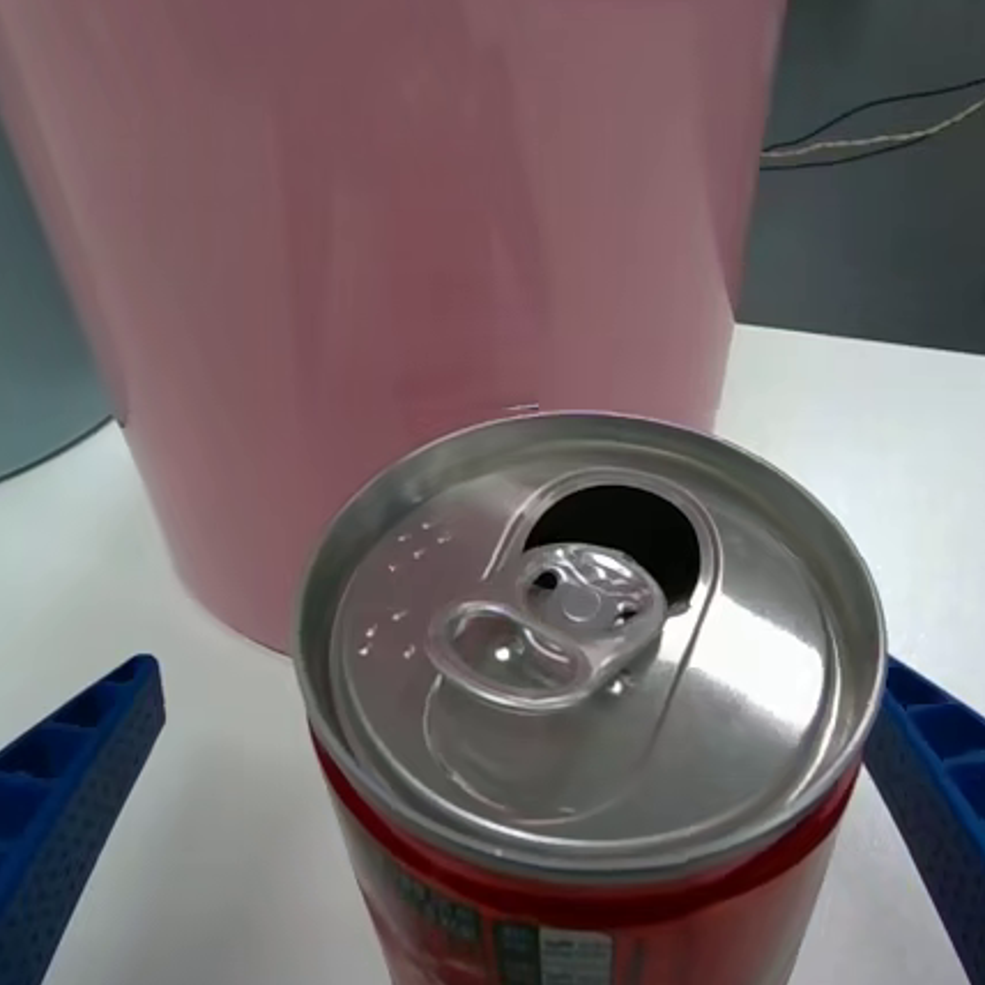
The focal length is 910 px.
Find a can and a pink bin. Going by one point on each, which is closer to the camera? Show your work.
Can: at (588, 765), depth ≈ 6.9 cm
Pink bin: at (318, 84), depth ≈ 11.8 cm
Depths: 6.9 < 11.8
Closer to the camera: can
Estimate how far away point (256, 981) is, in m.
0.15
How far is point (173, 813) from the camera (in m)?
0.17
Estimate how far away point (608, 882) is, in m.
0.06
